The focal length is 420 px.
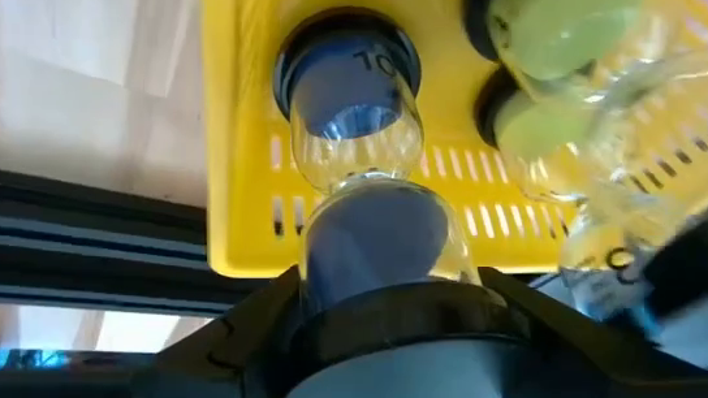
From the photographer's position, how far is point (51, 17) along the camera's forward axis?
116 millimetres

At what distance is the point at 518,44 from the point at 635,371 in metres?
0.07

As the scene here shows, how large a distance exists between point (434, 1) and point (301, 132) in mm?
56

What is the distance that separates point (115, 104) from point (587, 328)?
149mm

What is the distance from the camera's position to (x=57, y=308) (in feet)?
0.75

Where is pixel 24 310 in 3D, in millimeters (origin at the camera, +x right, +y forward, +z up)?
(-177, 224, -60)

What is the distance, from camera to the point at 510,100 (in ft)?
0.46

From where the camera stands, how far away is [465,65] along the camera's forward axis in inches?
5.66

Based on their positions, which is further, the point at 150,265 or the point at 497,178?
the point at 150,265

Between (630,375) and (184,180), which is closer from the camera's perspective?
(630,375)

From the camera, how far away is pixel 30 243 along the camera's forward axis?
0.539 feet

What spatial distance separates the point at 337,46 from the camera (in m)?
0.12

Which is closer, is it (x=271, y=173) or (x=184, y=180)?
(x=271, y=173)

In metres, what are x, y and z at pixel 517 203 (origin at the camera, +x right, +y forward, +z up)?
(0.065, 0.169, -0.002)

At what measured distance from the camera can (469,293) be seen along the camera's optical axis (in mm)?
73

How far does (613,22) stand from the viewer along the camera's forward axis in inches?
3.66
